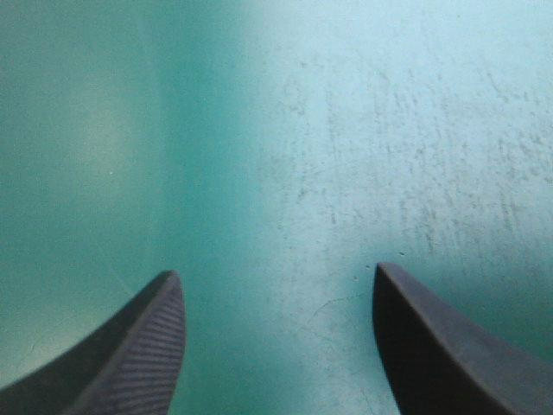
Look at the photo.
The scene depth at the teal-green cover at 416,130 is 38.1 centimetres.
The scene depth at the spot at pixel 89,23 is 42.4 centimetres.
A string stretched from the teal-green cover at 416,130 to the spot at pixel 454,149 would measure 3.7 centimetres.
The camera is separated from the spot at pixel 360,152 by 37.3 centimetres.
The scene depth at the spot at pixel 236,184 is 36.1 centimetres.
The distance between the lens and the spot at pixel 442,71 is 40.5 centimetres.
